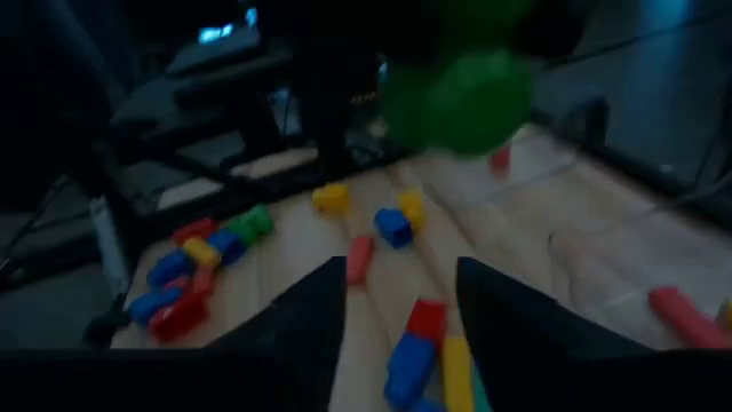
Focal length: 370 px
Estimate how far the red block at column 700, row 333 sits to the left or right of the gripper tips. Answer in centimeters. Positive means left.
Answer:
-26.9
To point my fingers straight at the red block at column 700, row 333, up or down in my image?
Answer:
down
In the direction the gripper is pointing, how far off is the red block at column 700, row 333 in centimeters?
Answer:
15.8
